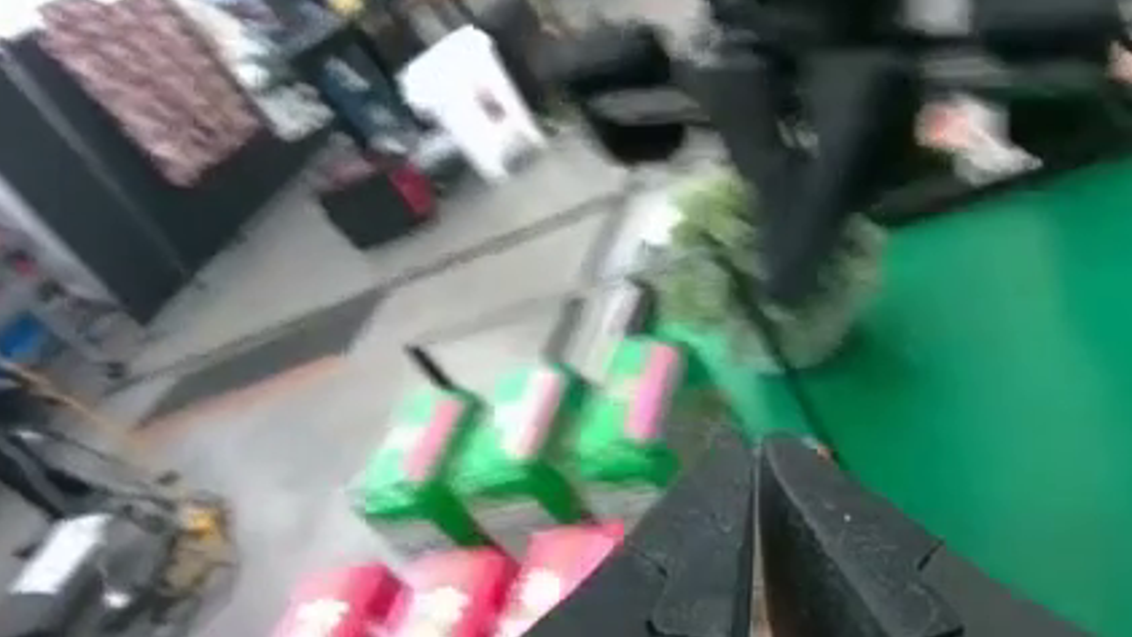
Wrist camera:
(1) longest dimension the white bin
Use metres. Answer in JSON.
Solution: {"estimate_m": 0.57}
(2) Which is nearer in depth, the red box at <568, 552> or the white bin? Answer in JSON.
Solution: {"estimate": "red box"}
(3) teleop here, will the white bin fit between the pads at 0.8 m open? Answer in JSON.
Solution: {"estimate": true}
